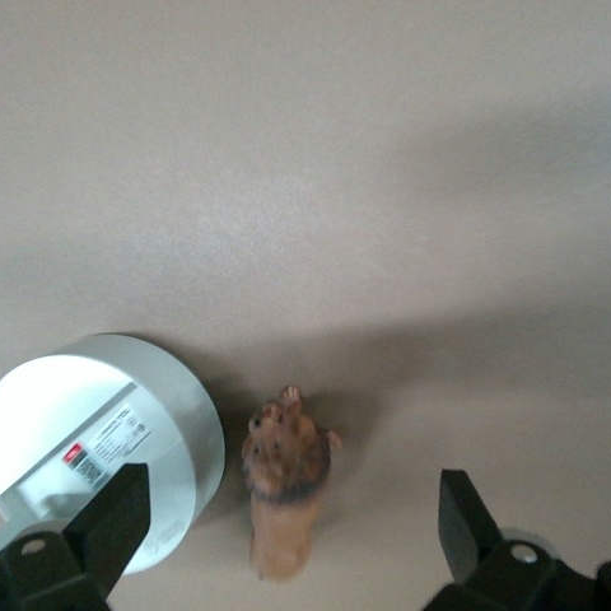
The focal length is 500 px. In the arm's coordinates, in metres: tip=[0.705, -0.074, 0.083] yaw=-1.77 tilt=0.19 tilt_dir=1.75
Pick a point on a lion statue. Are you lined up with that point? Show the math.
Lion statue: pixel (284, 490)
Going straight down, the gripper lands at: (307, 471)
Offset right in the picture ≈ -0.007 m
Offset up in the picture ≈ -0.005 m
Picture right, in the arm's axes = (cos(yaw), sin(yaw)) = (cos(-1.77), sin(-1.77)) = (-0.198, -0.980)
Picture up, in the arm's axes = (-sin(yaw), cos(yaw)) = (0.980, -0.198)
Move = offset right × picture right + offset up × picture up = -0.007 × (-0.198, -0.980) + (-0.005) × (0.980, -0.198) = (-0.004, 0.008) m
Target = tip + move = (0.705, -0.074) + (-0.004, 0.008) = (0.701, -0.066) m
Length of the move = √((-0.004)² + 0.008²) = 0.009 m
Lined up (within 0.02 m)? 0.009 < 0.02, so yes
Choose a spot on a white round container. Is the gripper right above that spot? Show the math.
White round container: pixel (93, 446)
Going straight down, the gripper lands at: (307, 471)
Offset right in the picture ≈ -0.118 m
Offset up in the picture ≈ -0.016 m (as if seen from straight overhead; perspective puts the point's pixel above the landing spot)
Picture right, in the arm's axes = (cos(yaw), sin(yaw)) = (cos(-1.77), sin(-1.77)) = (-0.198, -0.980)
Picture up, in the arm's axes = (-sin(yaw), cos(yaw)) = (0.980, -0.198)
Move = offset right × picture right + offset up × picture up = -0.118 × (-0.198, -0.980) + (-0.016) × (0.980, -0.198) = (0.008, 0.119) m
Target = tip + move = (0.705, -0.074) + (0.008, 0.119) = (0.713, 0.045) m
Length of the move = √(0.008² + 0.119²) = 0.119 m
Lined up (within 0.02 m)? 0.119 ≥ 0.02, so no
